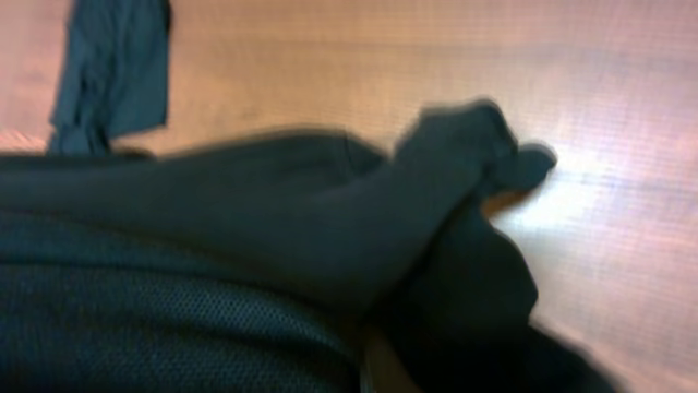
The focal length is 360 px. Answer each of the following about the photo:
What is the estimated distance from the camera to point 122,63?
54.9 centimetres

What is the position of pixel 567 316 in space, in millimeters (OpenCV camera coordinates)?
(167, 91, 264)

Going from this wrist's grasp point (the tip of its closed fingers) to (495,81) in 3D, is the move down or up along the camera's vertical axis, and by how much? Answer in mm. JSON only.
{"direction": "up", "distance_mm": 135}

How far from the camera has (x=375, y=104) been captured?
358 mm

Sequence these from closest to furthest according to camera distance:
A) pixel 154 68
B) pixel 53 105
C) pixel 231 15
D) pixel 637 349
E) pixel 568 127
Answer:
pixel 637 349 < pixel 568 127 < pixel 231 15 < pixel 154 68 < pixel 53 105

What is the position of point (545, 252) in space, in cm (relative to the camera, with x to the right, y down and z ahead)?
(15.7, 4.5, 27.5)

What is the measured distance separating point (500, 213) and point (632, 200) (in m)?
0.090

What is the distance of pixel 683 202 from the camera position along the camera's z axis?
0.244 metres

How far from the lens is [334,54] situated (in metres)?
0.388

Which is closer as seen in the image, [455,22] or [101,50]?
[455,22]

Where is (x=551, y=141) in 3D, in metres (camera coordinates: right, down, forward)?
(0.166, -0.043, 0.284)

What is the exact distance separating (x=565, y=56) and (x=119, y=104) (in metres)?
0.588

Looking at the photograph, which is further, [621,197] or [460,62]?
[460,62]

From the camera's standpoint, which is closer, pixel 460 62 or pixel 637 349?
pixel 637 349

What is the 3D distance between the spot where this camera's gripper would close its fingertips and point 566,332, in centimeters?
24.6

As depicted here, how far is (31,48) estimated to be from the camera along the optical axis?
2.316 ft

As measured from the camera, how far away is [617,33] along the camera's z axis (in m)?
0.274

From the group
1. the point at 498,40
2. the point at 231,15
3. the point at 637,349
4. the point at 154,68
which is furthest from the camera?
the point at 154,68

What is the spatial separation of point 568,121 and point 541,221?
0.082m

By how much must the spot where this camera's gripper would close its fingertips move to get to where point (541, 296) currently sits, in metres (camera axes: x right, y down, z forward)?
(0.152, 0.044, 0.177)

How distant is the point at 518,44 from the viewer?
1.001 feet

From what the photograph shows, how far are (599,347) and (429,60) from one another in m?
0.274

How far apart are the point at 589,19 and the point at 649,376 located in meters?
0.270

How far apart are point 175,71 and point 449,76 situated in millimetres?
389

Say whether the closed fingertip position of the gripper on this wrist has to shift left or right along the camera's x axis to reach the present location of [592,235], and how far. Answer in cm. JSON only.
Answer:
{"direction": "right", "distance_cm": 18.6}

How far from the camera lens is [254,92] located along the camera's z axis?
432 mm

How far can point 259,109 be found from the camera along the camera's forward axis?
42.4 centimetres
